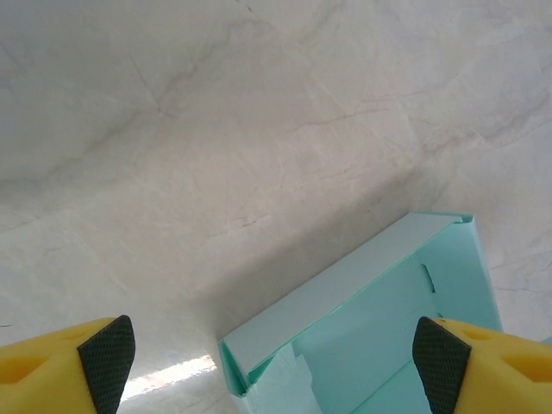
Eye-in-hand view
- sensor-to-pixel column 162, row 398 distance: 17 cm
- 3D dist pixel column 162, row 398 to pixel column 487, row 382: 16 cm
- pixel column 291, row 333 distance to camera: 16 cm
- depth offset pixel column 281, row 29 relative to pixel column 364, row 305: -4 cm
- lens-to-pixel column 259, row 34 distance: 17 cm
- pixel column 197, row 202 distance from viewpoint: 17 cm
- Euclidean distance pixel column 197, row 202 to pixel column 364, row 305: 13 cm
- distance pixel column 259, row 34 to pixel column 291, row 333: 15 cm
